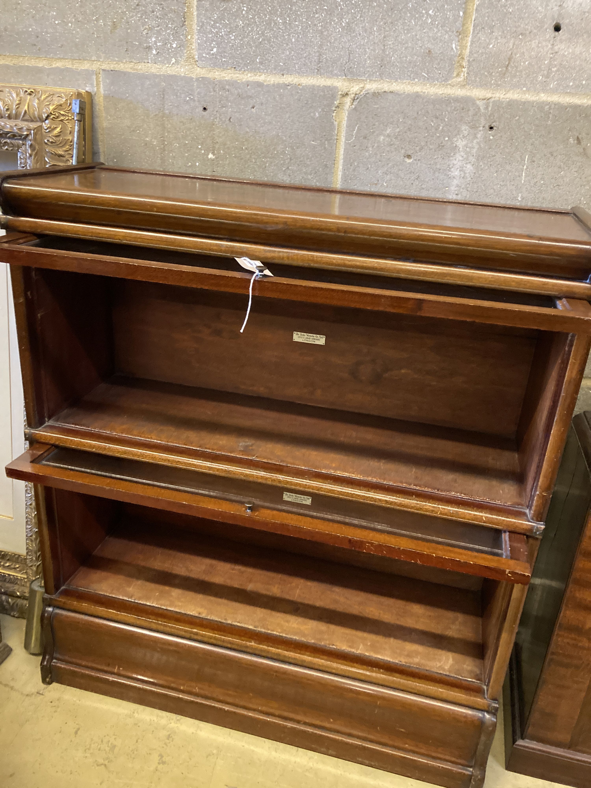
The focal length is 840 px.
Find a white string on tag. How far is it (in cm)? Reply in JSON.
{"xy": [255, 275], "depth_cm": 124.1}
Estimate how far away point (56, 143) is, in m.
1.610
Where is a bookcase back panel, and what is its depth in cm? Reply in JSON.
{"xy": [327, 357], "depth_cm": 156.8}
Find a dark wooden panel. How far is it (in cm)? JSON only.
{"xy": [282, 515], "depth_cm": 138.1}
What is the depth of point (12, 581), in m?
1.870
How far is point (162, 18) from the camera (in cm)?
154.8
